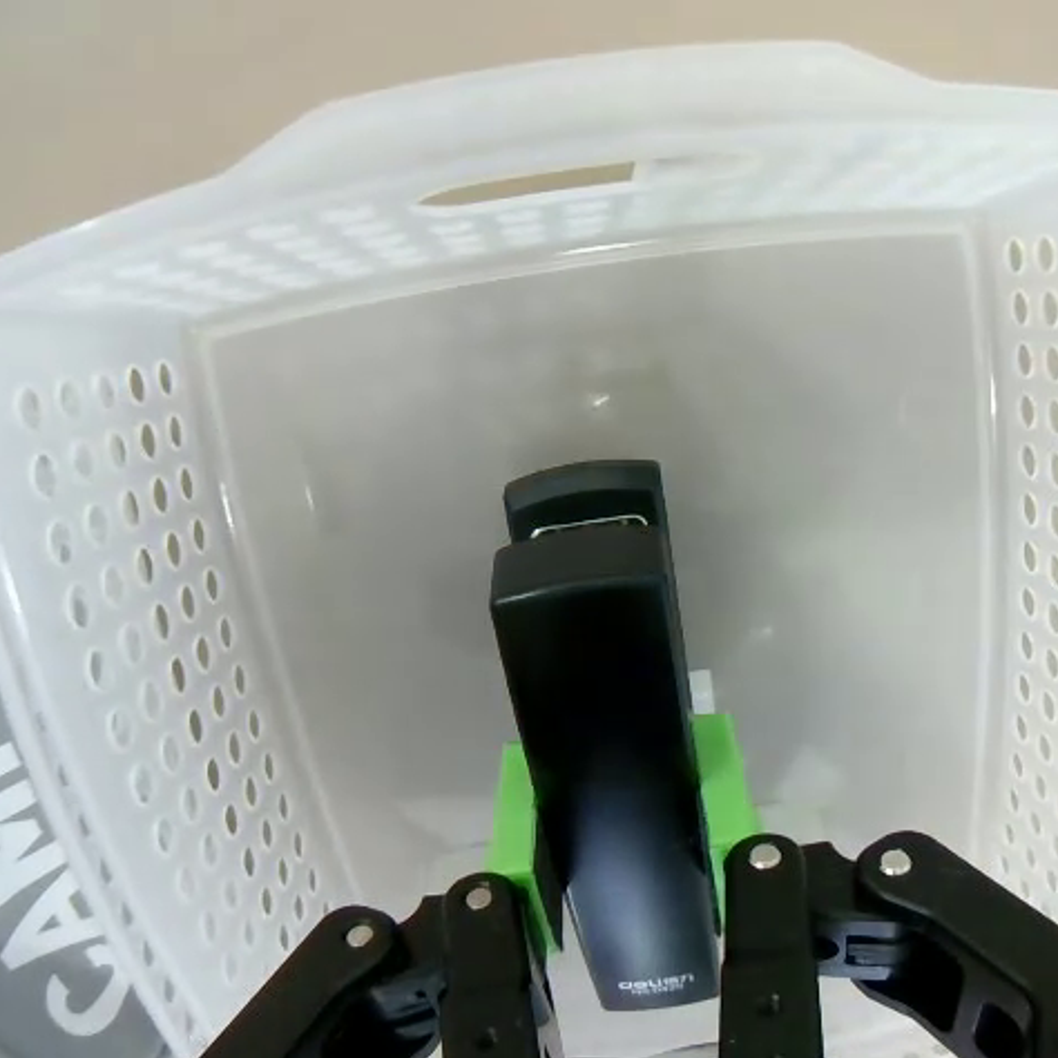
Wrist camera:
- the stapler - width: 26 mm
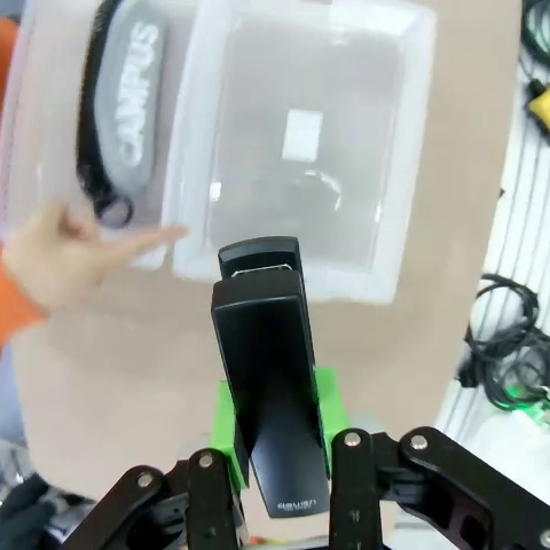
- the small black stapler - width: 26 mm
